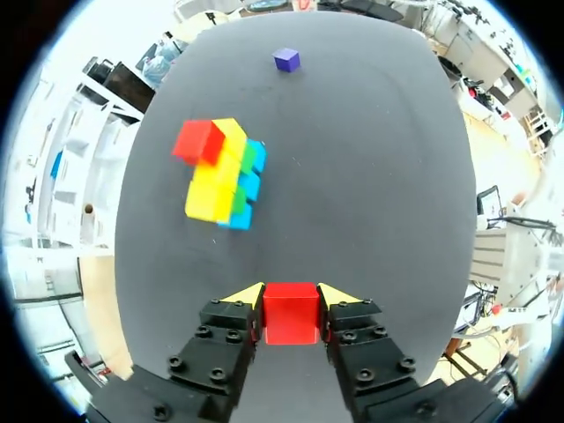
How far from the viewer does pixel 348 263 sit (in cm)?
21.0

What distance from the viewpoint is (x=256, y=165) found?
0.217 meters

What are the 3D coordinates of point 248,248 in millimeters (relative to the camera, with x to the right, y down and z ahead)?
(-52, 41, 228)

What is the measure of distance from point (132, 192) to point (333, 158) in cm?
37.4

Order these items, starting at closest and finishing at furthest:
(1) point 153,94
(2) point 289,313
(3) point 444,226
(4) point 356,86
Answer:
(2) point 289,313, (3) point 444,226, (4) point 356,86, (1) point 153,94

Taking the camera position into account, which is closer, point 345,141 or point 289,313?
point 289,313

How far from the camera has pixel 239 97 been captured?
0.834 feet

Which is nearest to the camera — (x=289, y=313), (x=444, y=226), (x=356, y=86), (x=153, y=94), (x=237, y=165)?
(x=289, y=313)

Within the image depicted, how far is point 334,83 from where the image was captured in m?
0.234

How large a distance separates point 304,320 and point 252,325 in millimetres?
32

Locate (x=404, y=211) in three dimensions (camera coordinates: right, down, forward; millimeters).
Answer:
(147, -4, 206)

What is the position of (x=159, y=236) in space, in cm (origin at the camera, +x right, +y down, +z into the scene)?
(-21.4, 3.5, 25.0)

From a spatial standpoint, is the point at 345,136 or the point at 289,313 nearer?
the point at 289,313

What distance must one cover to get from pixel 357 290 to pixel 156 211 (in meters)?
0.329

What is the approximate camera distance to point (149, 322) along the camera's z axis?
0.240 metres

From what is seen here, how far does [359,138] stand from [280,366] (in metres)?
0.341

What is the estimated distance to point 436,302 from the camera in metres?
0.185

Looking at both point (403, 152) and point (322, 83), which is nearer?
point (403, 152)

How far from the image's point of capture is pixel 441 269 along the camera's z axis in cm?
19.0

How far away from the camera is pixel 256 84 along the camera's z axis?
9.96 inches

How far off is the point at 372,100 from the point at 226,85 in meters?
0.251

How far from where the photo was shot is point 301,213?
0.223 m

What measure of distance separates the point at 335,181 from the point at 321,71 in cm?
20.1
